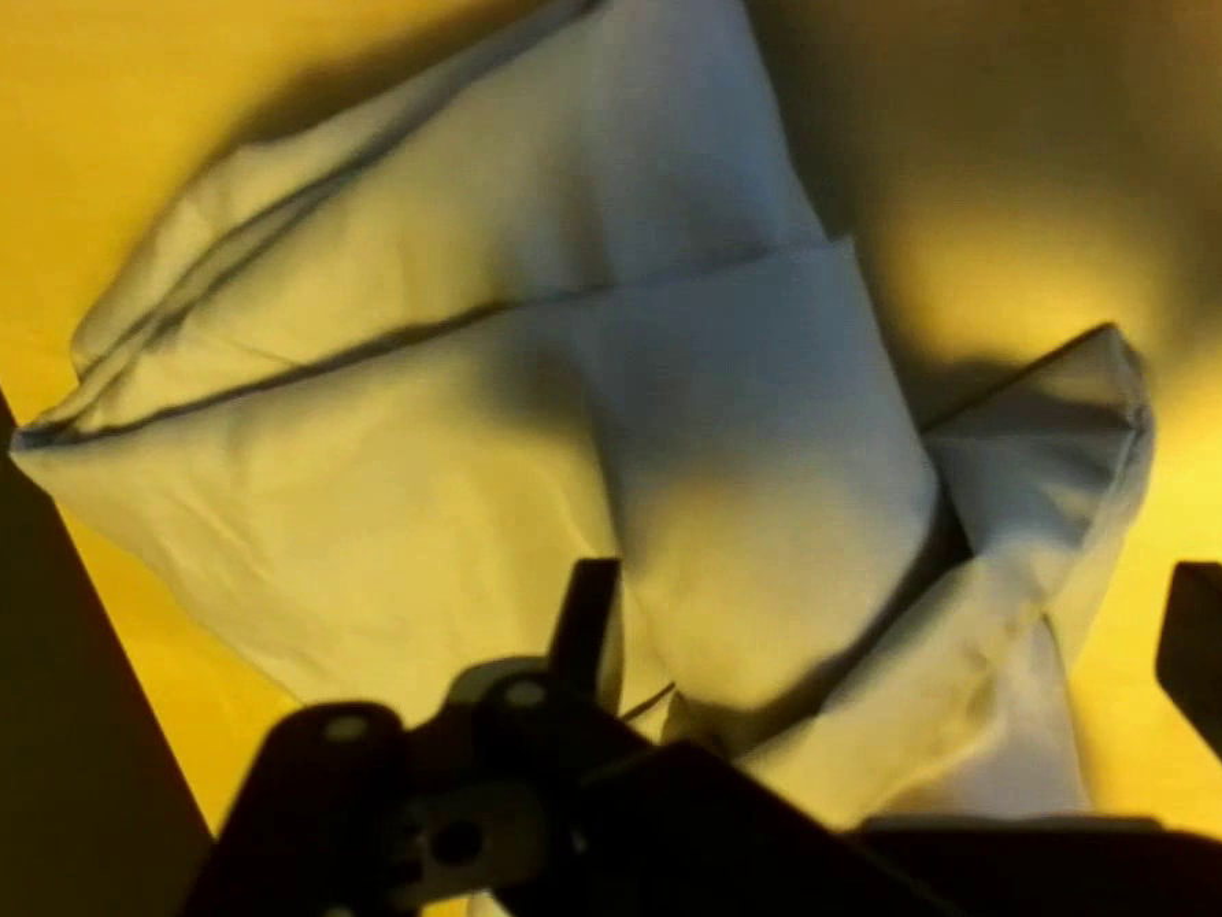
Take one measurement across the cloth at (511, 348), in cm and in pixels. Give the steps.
Physical size ≈ 21.0 cm
Endpoints: (130, 259), (1140, 495)
Size in pixels = √((1140 − 130)² + (495 − 259)²) = 1037 px
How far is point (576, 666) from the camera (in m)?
0.13
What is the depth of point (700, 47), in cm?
14.3
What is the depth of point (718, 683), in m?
0.18
